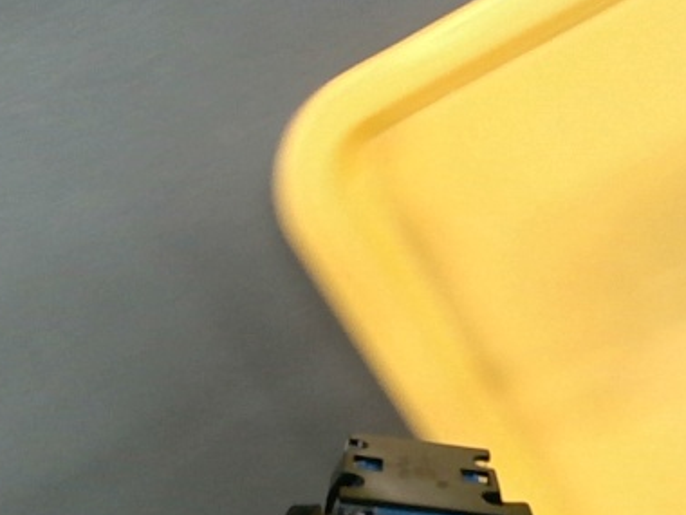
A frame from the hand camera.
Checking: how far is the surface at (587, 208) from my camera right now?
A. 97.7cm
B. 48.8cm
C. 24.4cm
C.
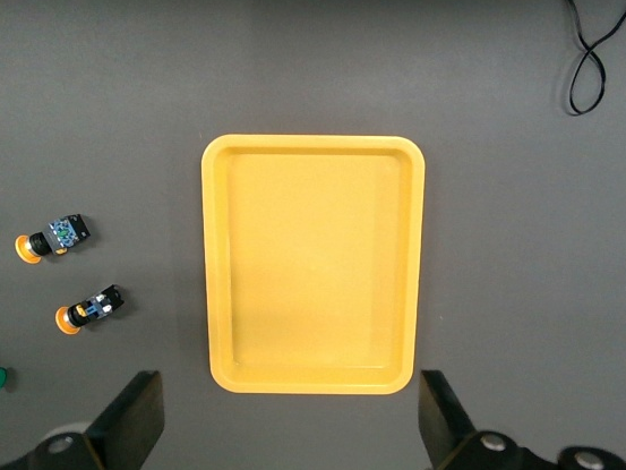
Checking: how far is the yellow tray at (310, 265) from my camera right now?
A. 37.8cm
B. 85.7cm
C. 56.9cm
C.
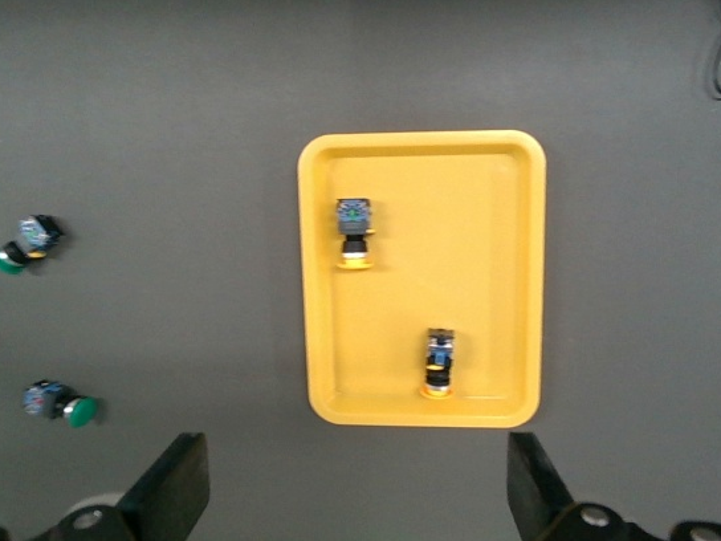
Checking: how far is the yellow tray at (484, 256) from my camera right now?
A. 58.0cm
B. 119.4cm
A.
